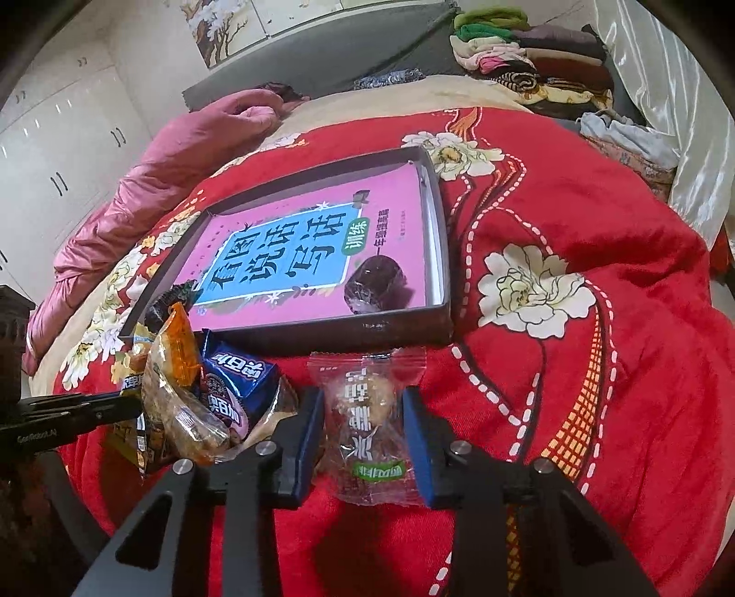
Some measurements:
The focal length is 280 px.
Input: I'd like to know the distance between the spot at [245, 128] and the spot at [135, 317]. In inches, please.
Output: 32.2 inches.
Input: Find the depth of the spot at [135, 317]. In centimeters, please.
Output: 22.9 centimeters.
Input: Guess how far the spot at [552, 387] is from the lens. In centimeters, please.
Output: 10.9 centimeters.
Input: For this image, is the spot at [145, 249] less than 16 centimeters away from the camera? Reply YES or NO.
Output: NO.
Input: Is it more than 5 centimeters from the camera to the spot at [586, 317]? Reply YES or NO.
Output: YES.
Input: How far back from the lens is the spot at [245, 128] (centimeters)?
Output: 71.8 centimeters.
